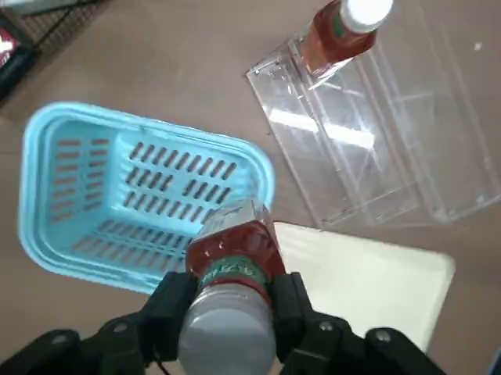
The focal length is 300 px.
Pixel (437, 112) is 0.0 inches above the tabletop.
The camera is 21.9 inches above the tabletop.
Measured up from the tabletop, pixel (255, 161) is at 7.0 inches.
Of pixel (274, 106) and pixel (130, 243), pixel (130, 243) is higher.
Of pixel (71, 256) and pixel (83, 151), pixel (71, 256) is higher.
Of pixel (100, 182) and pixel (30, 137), pixel (30, 137) is higher.
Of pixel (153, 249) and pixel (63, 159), pixel (153, 249) is lower.
